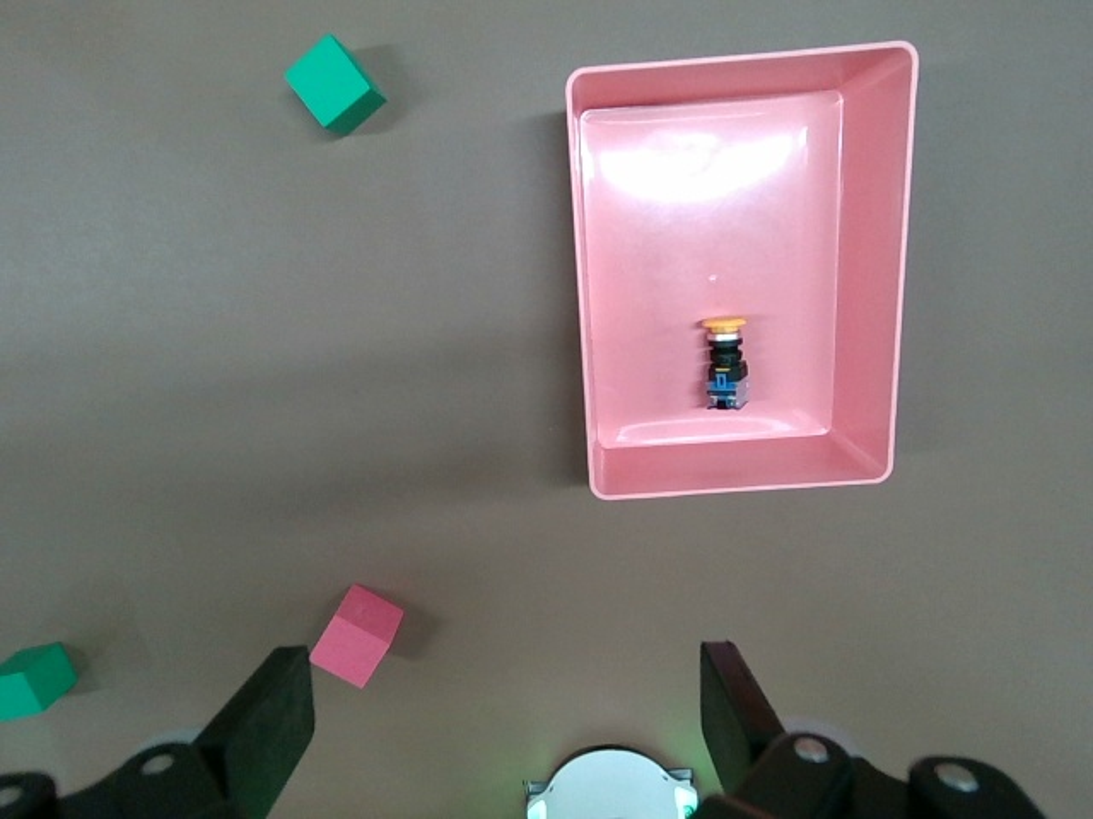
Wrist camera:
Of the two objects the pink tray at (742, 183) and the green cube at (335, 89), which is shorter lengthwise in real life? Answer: the green cube
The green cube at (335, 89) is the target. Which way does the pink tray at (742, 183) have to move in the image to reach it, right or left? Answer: left
